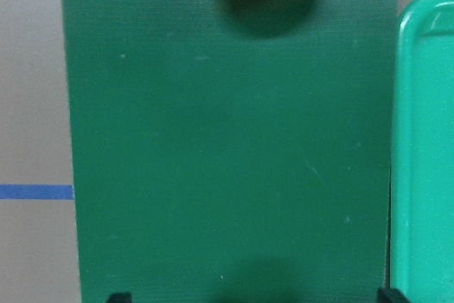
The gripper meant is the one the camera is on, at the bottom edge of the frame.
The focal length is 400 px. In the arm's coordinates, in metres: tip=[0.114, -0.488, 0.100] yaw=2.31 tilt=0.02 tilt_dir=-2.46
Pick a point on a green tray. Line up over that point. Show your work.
Green tray: pixel (444, 157)
Going straight down, the gripper lands at: (246, 265)
Offset right in the picture ~ 0.130 m
Offset up in the picture ~ 0.044 m
Picture right, in the arm's axes = (cos(yaw), sin(yaw)) = (cos(2.31), sin(2.31)) = (-0.674, 0.739)
Picture up, in the arm's axes = (-sin(yaw), cos(yaw)) = (-0.739, -0.674)
Move = offset right * picture right + offset up * picture up = 0.130 * (-0.674, 0.739) + 0.044 * (-0.739, -0.674) = (-0.120, 0.066) m
New position = tip + move = (0.114, -0.488) + (-0.120, 0.066) = (-0.006, -0.422) m
Length of the move = sqrt((-0.120)**2 + 0.066**2) = 0.137 m
Lined up before the move (within 0.02 m)? 0.137 >= 0.02, so no
